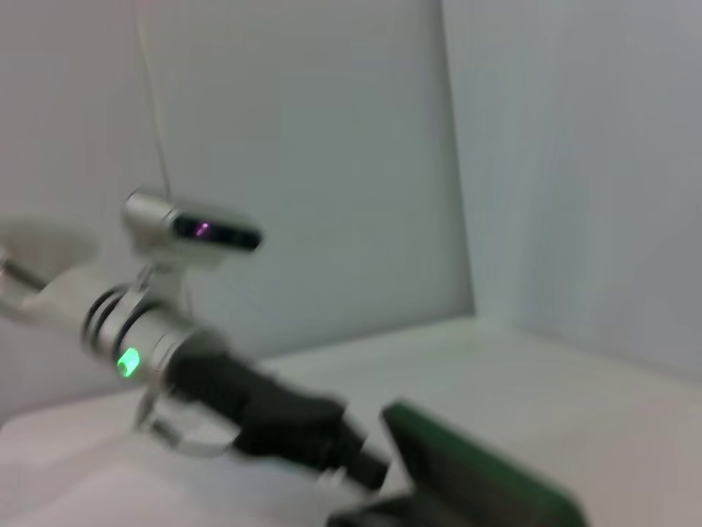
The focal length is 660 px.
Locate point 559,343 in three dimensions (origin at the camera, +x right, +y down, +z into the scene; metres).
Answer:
(0.236, 0.091, 0.782)

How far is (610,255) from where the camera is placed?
2.216 ft

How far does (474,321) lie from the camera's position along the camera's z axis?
3.015ft

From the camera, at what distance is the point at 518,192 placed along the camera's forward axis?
78.8 cm

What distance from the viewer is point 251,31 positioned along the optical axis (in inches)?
29.84

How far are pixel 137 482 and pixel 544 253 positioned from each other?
49.1 centimetres

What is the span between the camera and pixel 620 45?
0.612m

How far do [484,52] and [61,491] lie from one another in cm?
63.2

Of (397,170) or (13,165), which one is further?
(397,170)

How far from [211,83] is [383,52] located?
22.1cm

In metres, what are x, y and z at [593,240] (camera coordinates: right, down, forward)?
(0.244, -0.025, 0.692)

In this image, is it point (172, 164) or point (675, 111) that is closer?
point (675, 111)

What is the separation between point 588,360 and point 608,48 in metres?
0.319

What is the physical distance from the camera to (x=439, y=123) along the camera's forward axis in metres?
0.883

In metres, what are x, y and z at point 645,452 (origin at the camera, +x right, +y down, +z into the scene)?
(0.216, 0.142, 0.506)

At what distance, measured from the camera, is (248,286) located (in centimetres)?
81.7

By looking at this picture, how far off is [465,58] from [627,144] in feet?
0.884

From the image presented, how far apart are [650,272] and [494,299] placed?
26.8 cm

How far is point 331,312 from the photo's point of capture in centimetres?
87.0

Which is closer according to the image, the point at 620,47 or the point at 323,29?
the point at 620,47

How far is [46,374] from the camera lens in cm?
73.9
